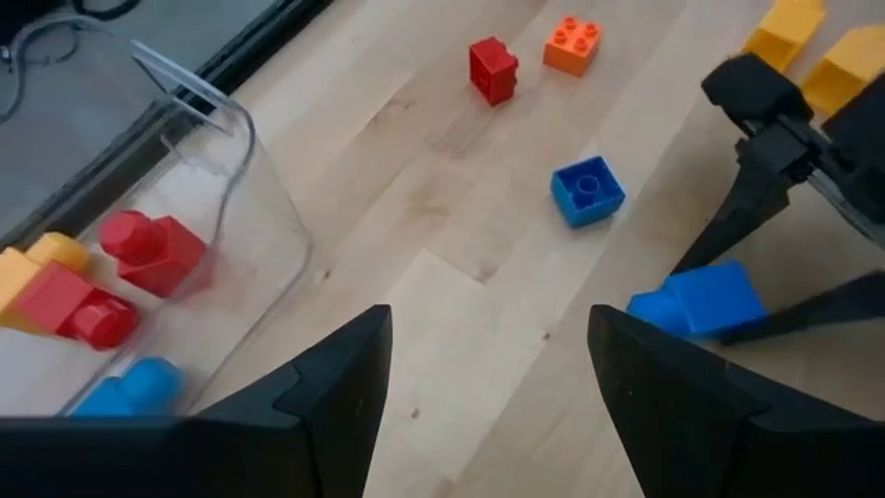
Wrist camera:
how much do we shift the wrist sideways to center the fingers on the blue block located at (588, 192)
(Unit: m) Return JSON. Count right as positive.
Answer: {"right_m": 0.073}
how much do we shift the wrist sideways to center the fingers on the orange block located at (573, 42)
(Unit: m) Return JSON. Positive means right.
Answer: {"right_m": 0.079}
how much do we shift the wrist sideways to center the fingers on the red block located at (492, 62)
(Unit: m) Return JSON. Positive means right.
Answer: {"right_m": 0.020}
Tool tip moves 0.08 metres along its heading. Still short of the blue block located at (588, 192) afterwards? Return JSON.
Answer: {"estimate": true}
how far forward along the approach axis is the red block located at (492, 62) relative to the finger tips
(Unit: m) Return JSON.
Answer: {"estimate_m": 0.227}
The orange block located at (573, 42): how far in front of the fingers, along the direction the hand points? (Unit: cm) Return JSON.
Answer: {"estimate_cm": 25.2}
